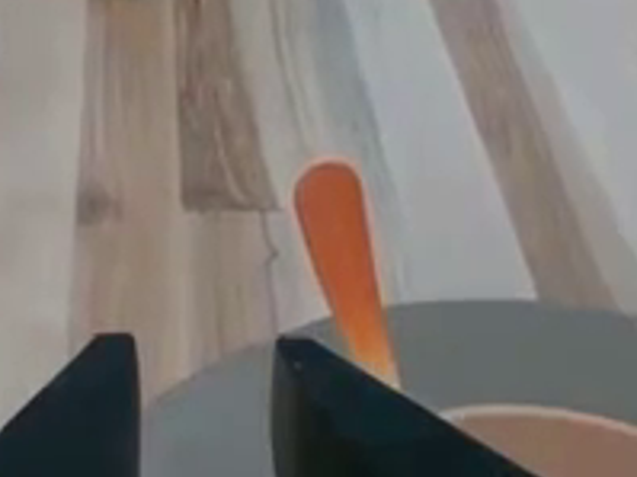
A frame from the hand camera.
Operator: What's the z-distance of the point at 40,56 from the camera?
A) 482 mm
B) 160 mm
C) 278 mm
Robot: A
Operator: Between the point at 571,369 and the point at 244,30, what's closest to the camera?
A) the point at 571,369
B) the point at 244,30
Robot: A
Operator: Does the camera see the point at 152,456 at a greater distance than the point at 94,219?
A) Yes
B) No
Robot: B
Operator: Find the distance between the point at 36,382 and the camera.
A) 159 mm
B) 72 mm
C) 348 mm
D) 761 mm
Robot: C
Operator: what is distance of the point at 632,116 to the camera
A) 284 mm
B) 866 mm
C) 496 mm
Robot: C
Operator: I'd like to know the distance between the point at 632,116 and the point at 244,30.
A) 292 mm
B) 181 mm
Robot: B
